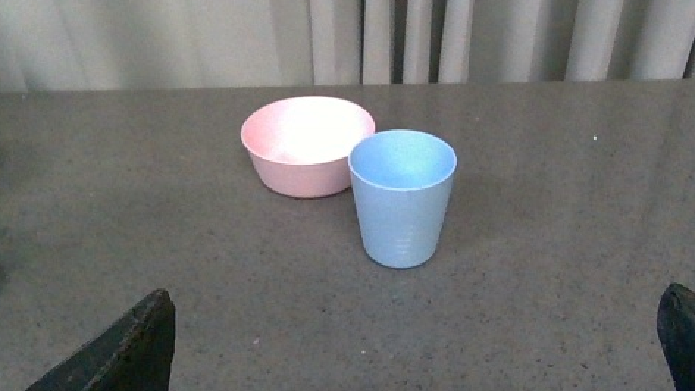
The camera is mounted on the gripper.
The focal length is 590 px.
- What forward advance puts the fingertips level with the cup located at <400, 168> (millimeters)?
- 320 mm
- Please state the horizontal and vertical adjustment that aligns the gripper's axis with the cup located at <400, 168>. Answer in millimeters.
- 17 mm to the right, 156 mm down
